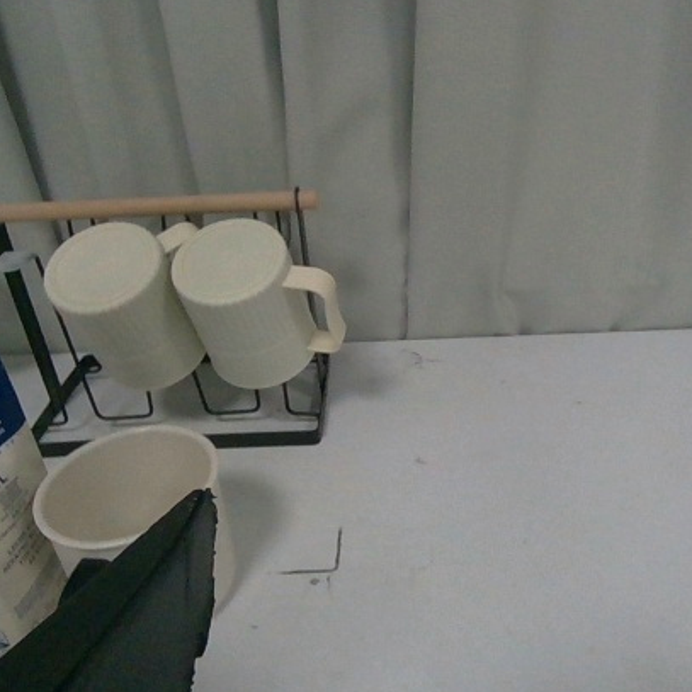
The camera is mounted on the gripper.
To line the gripper up with the cup near (240, 286), it needs to move 4in to the left.
Horizontally, the small white mug near (107, 277) is offset from the gripper to the left.
The fingertips would come level with the small white mug near (107, 277) after a forward move of 12in.
